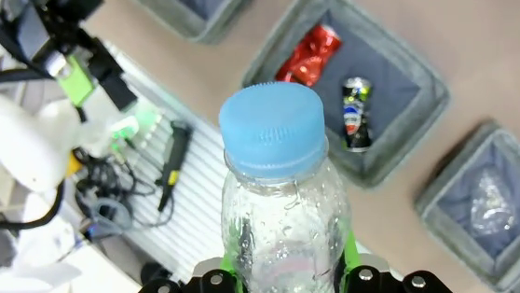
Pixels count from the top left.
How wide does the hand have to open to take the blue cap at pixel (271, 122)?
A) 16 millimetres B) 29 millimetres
B)
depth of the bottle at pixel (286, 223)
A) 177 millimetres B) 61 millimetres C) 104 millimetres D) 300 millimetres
C)
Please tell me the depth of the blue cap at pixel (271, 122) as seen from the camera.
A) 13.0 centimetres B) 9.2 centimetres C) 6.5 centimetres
B)
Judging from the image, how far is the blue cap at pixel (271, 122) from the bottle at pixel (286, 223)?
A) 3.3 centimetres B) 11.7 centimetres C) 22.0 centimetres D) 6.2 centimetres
A)
